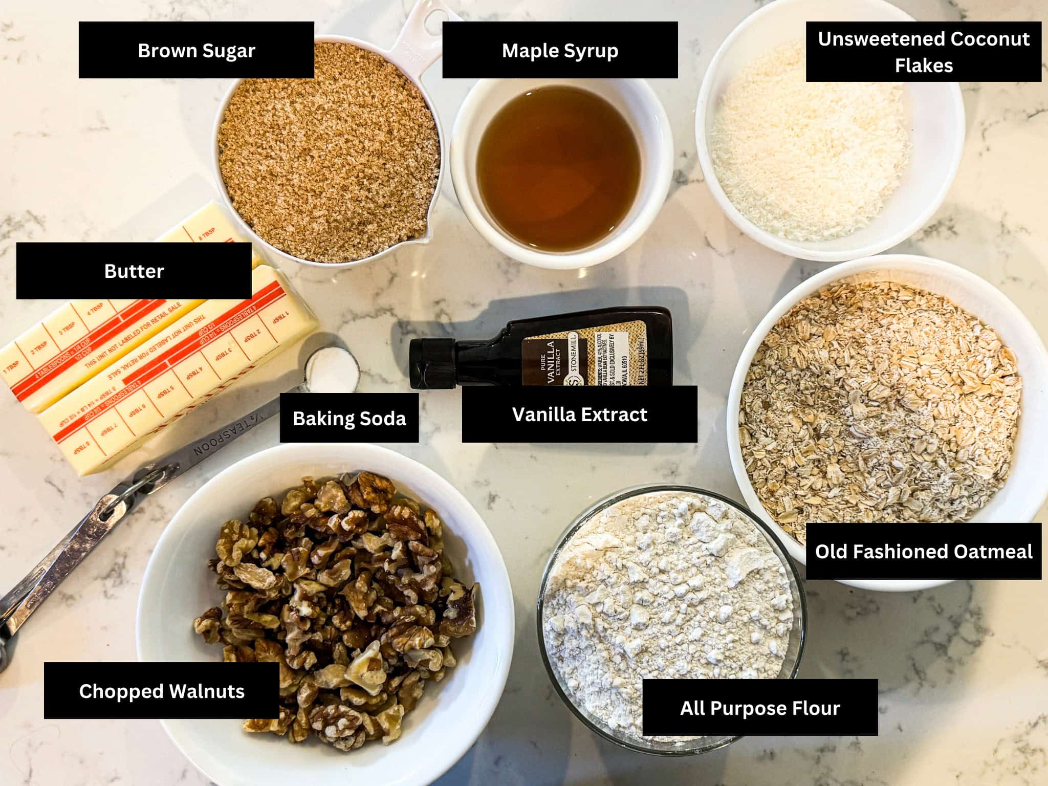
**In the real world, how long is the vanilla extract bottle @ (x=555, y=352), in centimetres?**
11.4

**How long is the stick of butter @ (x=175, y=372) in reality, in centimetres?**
11.7

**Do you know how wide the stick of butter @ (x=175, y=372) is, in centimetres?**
3.4

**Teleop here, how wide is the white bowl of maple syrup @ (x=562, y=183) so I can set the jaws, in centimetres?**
9.4

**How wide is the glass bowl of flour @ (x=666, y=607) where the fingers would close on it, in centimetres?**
10.7

